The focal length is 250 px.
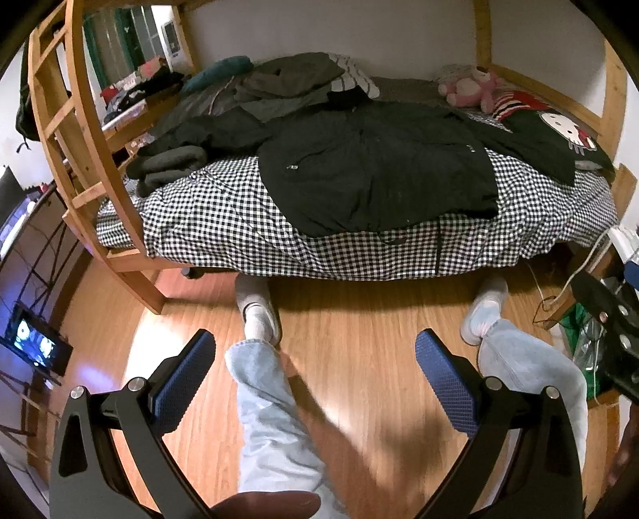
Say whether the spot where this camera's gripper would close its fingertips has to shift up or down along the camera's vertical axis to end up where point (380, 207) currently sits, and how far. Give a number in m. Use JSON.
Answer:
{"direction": "up", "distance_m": 0.148}

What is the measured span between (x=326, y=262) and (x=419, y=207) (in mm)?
234

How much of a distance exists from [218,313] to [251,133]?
2.077 ft

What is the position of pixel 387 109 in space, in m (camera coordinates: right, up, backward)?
(0.231, 0.498, -0.652)

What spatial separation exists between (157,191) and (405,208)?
2.111 ft

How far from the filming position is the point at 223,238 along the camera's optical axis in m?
0.53

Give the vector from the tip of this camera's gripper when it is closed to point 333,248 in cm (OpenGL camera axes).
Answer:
(3.9, 6.8, -38.5)

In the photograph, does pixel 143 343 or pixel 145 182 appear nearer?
pixel 145 182

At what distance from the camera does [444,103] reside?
0.87 metres

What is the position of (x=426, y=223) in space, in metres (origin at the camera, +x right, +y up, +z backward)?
(0.222, 0.083, -0.453)

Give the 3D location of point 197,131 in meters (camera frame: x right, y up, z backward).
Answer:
(-0.331, 0.375, -0.561)

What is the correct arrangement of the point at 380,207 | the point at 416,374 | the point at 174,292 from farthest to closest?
the point at 174,292
the point at 416,374
the point at 380,207

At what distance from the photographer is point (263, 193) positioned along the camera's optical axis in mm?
516

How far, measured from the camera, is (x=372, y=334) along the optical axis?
0.75 m

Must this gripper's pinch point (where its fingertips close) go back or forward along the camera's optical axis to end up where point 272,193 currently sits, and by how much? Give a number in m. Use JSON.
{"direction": "forward", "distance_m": 0.360}

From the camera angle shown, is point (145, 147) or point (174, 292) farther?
point (174, 292)

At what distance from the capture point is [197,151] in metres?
0.57

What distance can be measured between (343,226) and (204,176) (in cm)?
38.9

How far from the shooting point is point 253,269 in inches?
23.23

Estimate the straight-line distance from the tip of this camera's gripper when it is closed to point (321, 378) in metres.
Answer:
0.64

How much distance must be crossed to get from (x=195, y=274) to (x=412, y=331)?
89.9cm

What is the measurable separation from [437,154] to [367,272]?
32.9cm

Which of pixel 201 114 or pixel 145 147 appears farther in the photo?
pixel 201 114

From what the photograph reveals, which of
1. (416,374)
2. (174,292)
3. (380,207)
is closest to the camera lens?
(380,207)

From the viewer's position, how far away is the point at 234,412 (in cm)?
60.1

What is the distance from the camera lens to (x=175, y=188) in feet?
1.83

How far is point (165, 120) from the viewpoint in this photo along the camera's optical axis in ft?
2.81
